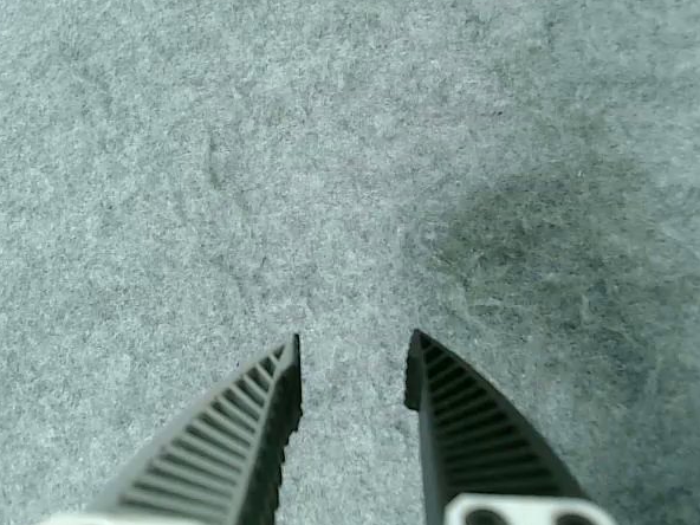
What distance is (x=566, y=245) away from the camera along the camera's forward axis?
205 mm

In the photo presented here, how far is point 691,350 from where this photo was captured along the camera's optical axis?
19.0 centimetres

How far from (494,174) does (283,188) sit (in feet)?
0.30

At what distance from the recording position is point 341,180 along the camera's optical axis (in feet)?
0.76

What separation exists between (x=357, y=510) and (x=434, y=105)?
166 mm

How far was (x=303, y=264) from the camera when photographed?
228 mm

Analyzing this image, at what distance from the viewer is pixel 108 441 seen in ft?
0.78

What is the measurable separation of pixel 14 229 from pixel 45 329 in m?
0.06

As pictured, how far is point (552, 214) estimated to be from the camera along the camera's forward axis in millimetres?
208

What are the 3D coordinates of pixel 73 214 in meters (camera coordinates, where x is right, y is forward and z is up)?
(-0.135, 0.260, 0.023)

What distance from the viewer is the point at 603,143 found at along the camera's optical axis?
0.682 feet

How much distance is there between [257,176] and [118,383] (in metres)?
0.11

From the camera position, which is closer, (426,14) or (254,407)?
(254,407)

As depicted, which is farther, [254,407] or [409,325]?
[409,325]

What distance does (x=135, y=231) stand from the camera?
25.1 centimetres

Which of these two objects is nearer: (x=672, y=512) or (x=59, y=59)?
(x=672, y=512)

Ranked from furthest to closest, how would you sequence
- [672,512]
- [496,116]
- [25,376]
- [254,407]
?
1. [25,376]
2. [496,116]
3. [672,512]
4. [254,407]

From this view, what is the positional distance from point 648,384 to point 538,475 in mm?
130

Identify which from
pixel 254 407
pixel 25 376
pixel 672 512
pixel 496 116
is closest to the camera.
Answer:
pixel 254 407

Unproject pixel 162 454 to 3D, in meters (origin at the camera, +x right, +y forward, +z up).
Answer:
(-0.032, 0.089, -0.032)

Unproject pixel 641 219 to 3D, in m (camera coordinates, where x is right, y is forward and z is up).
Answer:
(0.108, 0.200, 0.016)

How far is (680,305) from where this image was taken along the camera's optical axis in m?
0.19

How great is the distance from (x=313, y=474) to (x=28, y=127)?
8.91 inches
